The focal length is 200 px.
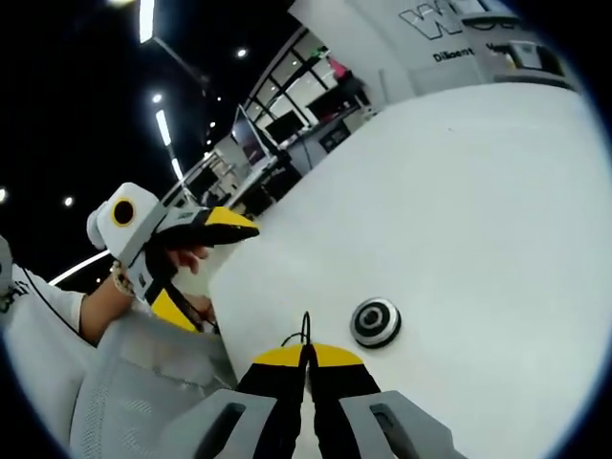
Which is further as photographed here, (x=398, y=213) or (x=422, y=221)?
(x=398, y=213)

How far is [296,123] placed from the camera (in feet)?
8.106

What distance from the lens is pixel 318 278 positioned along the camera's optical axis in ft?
0.834

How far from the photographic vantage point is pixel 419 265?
0.571 feet

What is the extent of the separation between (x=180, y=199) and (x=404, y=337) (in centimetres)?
577.8

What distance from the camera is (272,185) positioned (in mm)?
2830

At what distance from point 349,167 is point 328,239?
26.5 cm

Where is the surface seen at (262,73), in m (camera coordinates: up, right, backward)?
(3.337, -0.899, -2.832)

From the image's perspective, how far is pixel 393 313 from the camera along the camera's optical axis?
140mm

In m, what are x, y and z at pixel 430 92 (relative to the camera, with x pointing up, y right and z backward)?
(0.794, 0.640, -0.687)

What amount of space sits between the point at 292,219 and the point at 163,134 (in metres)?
3.322

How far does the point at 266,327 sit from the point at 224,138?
559.9 cm

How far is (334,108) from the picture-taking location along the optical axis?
8.534 feet

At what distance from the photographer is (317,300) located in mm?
227

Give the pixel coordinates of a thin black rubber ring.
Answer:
[306,328]

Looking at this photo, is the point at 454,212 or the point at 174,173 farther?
the point at 174,173

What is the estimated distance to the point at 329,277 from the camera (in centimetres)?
24.4
